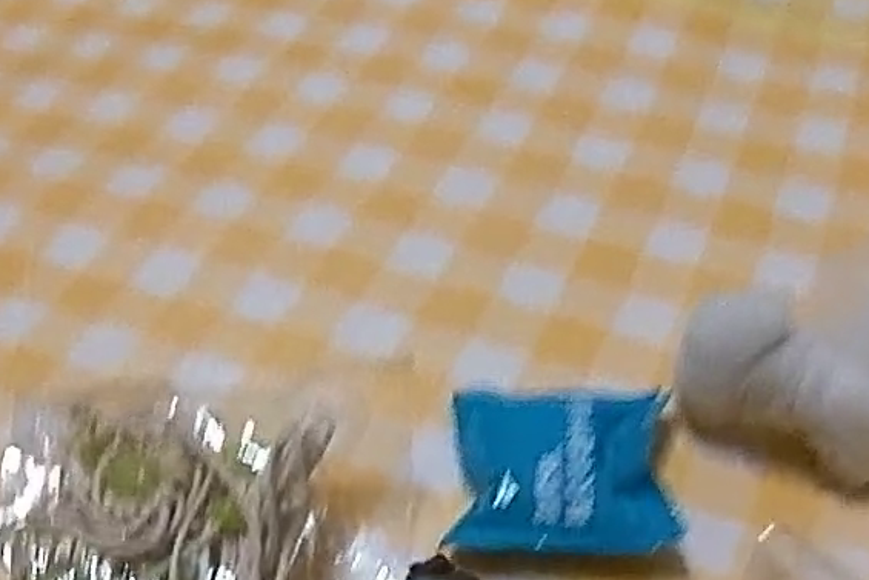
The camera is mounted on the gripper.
Query: Is the blue packet less wide than 30mm? Write 1 for yes and 0 for no.
Result: 0
Query: Hey, how would you shift the blue packet at (560,470) so it ends up where the white bone-shaped soft toy at (806,370) is? Use the camera's left/right, up/down and forward/back. In mm, please.
Result: right 66, up 27, back 7
